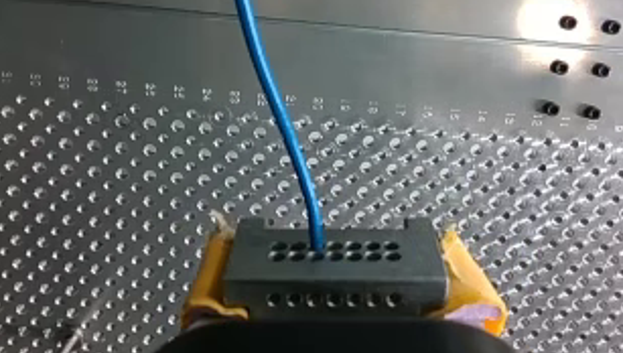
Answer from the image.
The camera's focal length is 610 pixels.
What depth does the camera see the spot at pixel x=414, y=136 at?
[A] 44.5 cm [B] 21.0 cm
[A]
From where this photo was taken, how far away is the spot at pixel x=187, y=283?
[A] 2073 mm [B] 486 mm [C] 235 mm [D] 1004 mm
[B]
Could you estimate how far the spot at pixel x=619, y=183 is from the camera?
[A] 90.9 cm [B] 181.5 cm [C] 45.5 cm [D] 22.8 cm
[C]
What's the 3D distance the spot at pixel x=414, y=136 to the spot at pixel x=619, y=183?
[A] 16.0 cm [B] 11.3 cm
[A]
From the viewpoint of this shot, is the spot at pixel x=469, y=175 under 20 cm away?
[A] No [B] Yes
[A]
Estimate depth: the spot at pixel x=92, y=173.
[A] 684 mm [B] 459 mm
[B]
